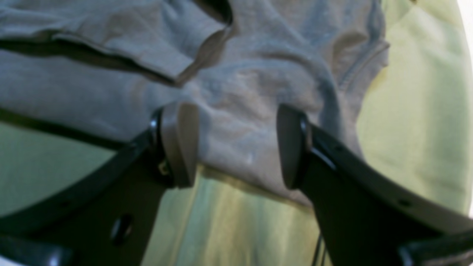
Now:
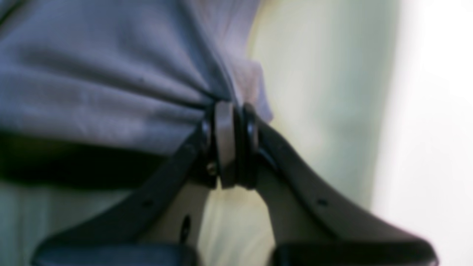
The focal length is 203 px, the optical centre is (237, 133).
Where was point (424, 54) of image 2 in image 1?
out of view
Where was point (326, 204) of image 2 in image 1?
on the gripper
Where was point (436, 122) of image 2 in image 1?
out of view
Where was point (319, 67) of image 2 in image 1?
[416, 127]
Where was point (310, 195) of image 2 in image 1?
on the gripper
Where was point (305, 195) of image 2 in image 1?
on the gripper
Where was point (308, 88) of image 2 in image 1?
[406, 144]
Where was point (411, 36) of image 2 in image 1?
out of view
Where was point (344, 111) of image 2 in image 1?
[436, 167]
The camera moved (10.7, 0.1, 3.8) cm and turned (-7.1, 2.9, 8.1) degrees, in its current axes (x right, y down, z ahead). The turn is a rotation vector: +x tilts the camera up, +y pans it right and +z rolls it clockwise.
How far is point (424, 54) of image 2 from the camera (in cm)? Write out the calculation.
In image 1: out of view, so can't triangulate
Depth ≈ 22.9 cm
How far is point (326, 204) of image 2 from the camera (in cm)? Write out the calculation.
In image 1: it moves with the camera, so can't triangulate
Depth ≈ 5.7 cm
